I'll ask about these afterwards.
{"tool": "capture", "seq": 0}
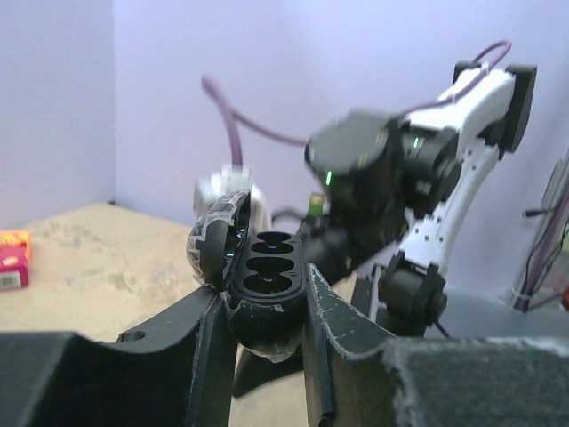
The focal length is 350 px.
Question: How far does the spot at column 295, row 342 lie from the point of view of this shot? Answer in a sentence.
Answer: The camera is separated from the spot at column 295, row 342 by 4.4 inches.

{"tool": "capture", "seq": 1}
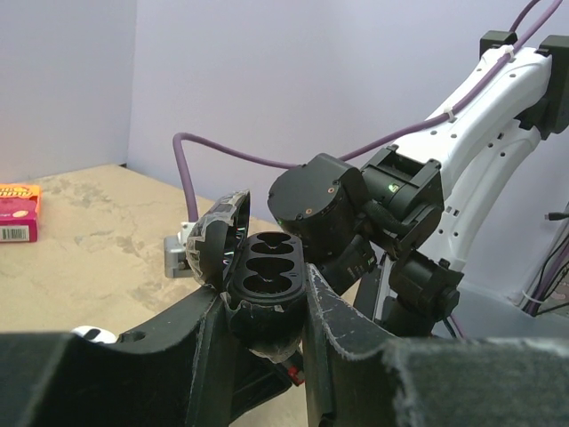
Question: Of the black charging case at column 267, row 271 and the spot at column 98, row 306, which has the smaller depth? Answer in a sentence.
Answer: Between the black charging case at column 267, row 271 and the spot at column 98, row 306, the one closer to the camera is the black charging case at column 267, row 271.

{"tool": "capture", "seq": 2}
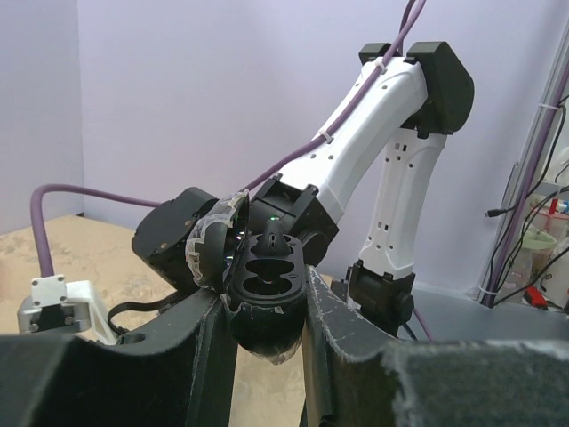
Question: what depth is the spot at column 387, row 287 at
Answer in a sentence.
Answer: From the lens, the spot at column 387, row 287 is about 18.2 inches away.

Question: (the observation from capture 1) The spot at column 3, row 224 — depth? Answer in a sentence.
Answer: The camera is separated from the spot at column 3, row 224 by 19.6 inches.

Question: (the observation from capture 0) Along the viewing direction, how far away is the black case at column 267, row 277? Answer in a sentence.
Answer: The distance between the lens and the black case at column 267, row 277 is 4.7 inches.

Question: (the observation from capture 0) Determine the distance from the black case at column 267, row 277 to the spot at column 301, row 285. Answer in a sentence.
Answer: The spot at column 301, row 285 lies at a distance from the black case at column 267, row 277 of about 0.5 inches.

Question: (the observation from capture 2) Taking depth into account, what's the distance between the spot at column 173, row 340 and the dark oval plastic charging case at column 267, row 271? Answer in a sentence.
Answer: The spot at column 173, row 340 and the dark oval plastic charging case at column 267, row 271 sit about 2.2 inches from each other.

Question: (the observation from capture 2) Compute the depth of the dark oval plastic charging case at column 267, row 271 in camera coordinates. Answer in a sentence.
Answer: The dark oval plastic charging case at column 267, row 271 is at a depth of 4.9 inches.

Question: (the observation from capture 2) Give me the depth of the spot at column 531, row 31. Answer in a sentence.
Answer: The image puts the spot at column 531, row 31 at a depth of 24.4 inches.

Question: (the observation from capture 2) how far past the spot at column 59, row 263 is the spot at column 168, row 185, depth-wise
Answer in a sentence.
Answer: The spot at column 168, row 185 sits deeper in the scene than the spot at column 59, row 263, by 8.3 inches.

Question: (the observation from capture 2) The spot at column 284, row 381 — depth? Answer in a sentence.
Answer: The image puts the spot at column 284, row 381 at a depth of 18.2 inches.

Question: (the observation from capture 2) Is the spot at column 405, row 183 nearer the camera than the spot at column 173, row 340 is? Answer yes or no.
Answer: no

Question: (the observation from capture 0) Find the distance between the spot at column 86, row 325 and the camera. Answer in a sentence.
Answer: Measured from the camera, the spot at column 86, row 325 is 18.9 inches away.

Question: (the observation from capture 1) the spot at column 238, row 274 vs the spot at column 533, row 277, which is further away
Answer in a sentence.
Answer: Depth comparison of the spot at column 238, row 274 and the spot at column 533, row 277: the farther is the spot at column 533, row 277.

